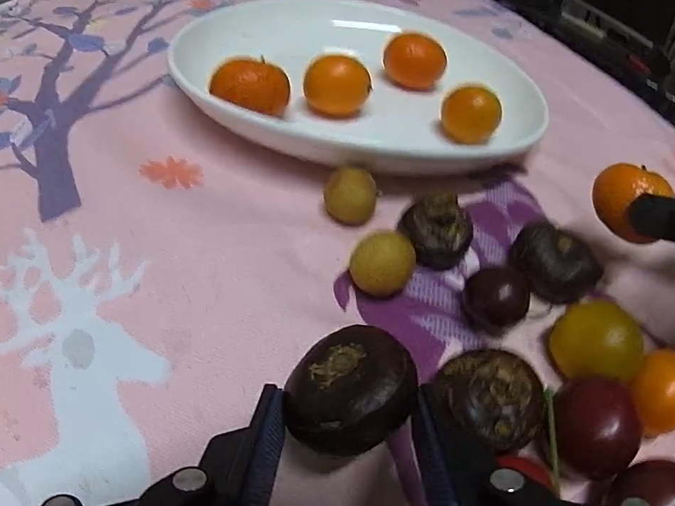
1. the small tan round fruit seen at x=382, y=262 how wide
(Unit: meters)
Approx. 0.024 meters.
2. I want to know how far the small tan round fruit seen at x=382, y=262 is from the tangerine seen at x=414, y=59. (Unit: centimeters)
Approx. 18.0 centimeters.
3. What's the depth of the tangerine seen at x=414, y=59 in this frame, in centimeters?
Approx. 26.7 centimeters.
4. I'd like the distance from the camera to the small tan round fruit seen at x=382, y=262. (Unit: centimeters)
Approx. 16.7 centimeters.
